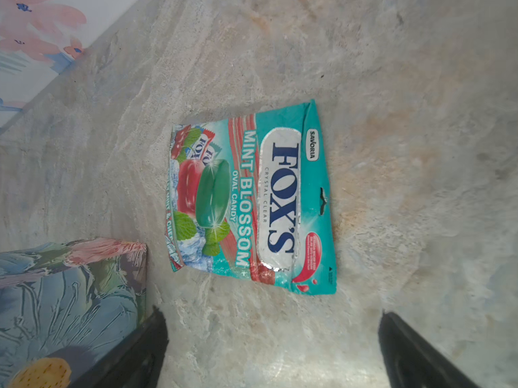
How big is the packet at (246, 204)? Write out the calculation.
True size ≈ 12.1 cm
Edges: (239, 116), (253, 280)
Apparent size = √((253 − 239)² + (280 − 116)²) = 165 px
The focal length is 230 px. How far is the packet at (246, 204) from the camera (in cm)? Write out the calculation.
Depth = focal length × true size / apparent size = 230 × 12.1 / 165 = 16.9 cm
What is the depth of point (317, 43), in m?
0.182
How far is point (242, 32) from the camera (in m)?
0.214
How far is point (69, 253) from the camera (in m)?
0.230
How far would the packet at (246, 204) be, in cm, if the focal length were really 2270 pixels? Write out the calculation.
Depth = focal length × true size / apparent size = 2270 × 12.1 / 165 = 166.5 cm
